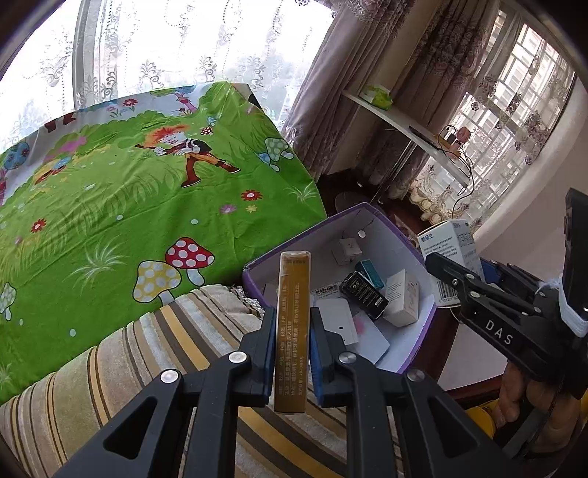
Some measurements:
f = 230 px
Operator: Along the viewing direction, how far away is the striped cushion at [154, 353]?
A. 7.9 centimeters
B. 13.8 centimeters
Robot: B
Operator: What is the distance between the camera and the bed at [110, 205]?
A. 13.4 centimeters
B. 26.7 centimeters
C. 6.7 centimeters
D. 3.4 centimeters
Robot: B
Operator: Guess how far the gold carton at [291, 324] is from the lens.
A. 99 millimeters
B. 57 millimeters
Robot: A
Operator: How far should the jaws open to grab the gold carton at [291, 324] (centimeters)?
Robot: 1.5 centimeters
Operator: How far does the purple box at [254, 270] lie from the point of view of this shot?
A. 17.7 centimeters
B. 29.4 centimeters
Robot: B
